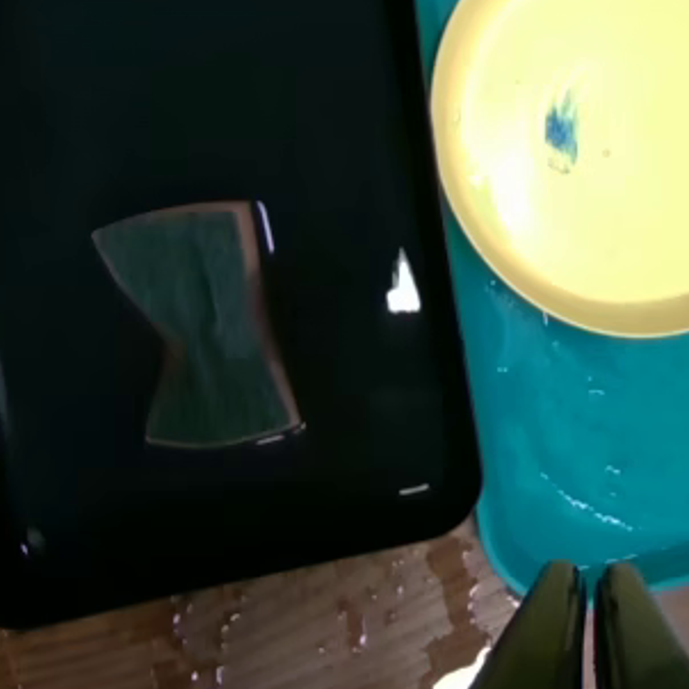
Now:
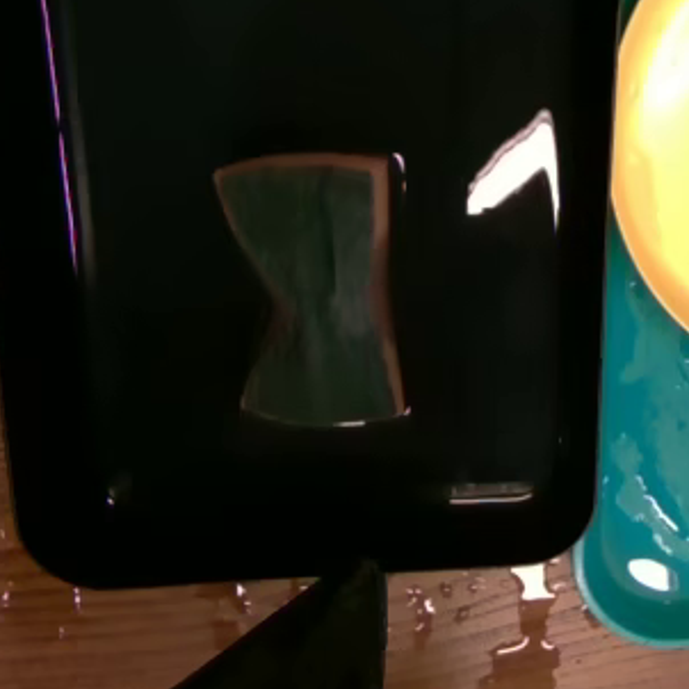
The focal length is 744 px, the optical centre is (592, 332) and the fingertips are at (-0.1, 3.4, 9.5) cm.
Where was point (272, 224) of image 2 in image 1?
[150, 269]
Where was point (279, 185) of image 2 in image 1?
[151, 233]
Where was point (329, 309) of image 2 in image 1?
[213, 336]
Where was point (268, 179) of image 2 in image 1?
[140, 228]
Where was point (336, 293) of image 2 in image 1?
[218, 321]
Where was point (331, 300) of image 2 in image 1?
[214, 328]
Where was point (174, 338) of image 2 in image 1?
[76, 390]
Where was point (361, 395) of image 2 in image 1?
[255, 411]
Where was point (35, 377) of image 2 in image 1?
out of view
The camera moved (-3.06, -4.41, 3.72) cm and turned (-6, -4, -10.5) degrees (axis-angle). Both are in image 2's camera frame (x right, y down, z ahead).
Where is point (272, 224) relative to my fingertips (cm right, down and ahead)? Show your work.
Match in image 1: (150, 269)
Lens distortion: small
Corrected for the turn = (150, 269) rotated by (6, 4, 10.5) degrees = (235, 120)
Shift in y = 120 - 224 = -104 px
Pixels from centre = 120 - 332 = -212 px
Depth = (focal length * move down - pixels from centre * move ahead) / shift = (744 * (-4.41) - (-212) * 3.72) / (-104) = (-3281.04 - (-788.64)) / (-104) = -2492.4 / (-104) = 24.0 cm
Right of the camera = (x - centre x) * depth / focal length = (272 - 592) * 24.0 / 744 = -10.3 cm
Down from the camera = (y - centre y) * depth / focal length = (224 - 332) * 24.0 / 744 = -3.5 cm
Offset = (right, down, depth) - fingertips = (-10.3, -3.5, 24.0) - (-0.1, 3.4, 9.5) = (-10.2, -6.9, 14.5) cm
Would closing now pinch that exact spot? no
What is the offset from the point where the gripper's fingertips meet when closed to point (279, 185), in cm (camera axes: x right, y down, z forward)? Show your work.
Match in image 1: (151, 233)
Lens distortion: small
Corrected for the turn = (151, 233) rotated by (6, 4, 10.5) degrees = (240, 84)
Shift in y = 84 - 185 = -101 px
Pixels from centre = 84 - 332 = -248 px
Depth = (focal length * move down - pixels from centre * move ahead) / shift = (744 * (-4.41) - (-248) * 3.72) / (-101) = (-3281.04 - (-922.56)) / (-101) = -2358.48 / (-101) = 23.4 cm
Right of the camera = (x - centre x) * depth / focal length = (279 - 592) * 23.4 / 744 = -9.8 cm
Down from the camera = (y - centre y) * depth / focal length = (185 - 332) * 23.4 / 744 = -4.6 cm
Offset = (right, down, depth) - fingertips = (-9.8, -4.6, 23.4) - (-0.1, 3.4, 9.5) = (-9.7, -8.0, 13.9) cm
Would closing now pinch that exact spot? no
